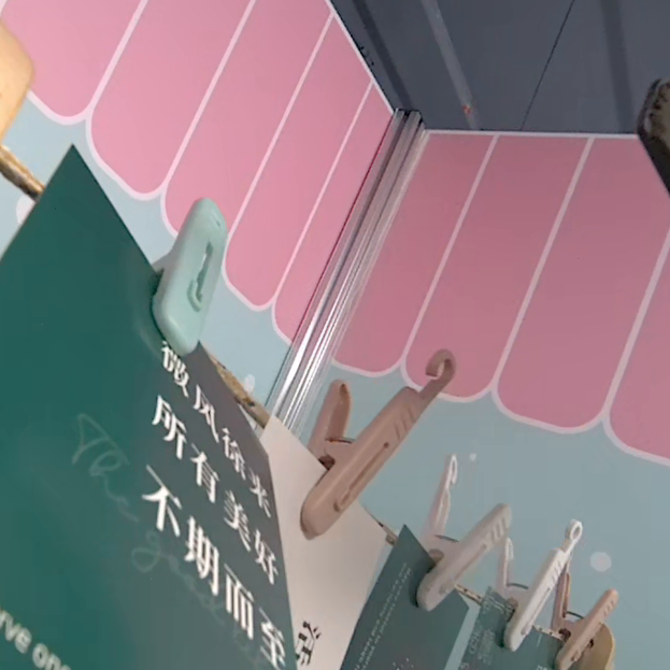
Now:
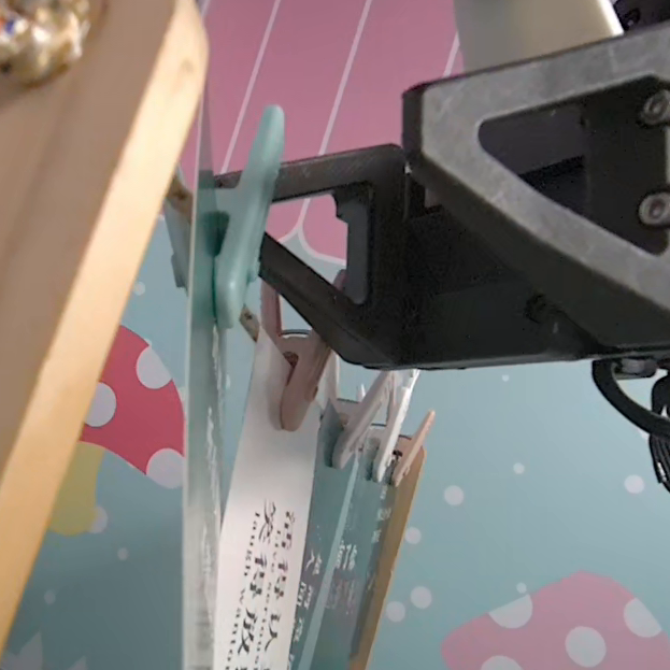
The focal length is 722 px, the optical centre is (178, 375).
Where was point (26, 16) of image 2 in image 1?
out of view
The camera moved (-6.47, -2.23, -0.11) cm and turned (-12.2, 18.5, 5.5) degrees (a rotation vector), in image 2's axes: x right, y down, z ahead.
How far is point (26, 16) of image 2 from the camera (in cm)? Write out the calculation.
In image 1: out of view, so can't triangulate
Depth ≈ 7.5 cm
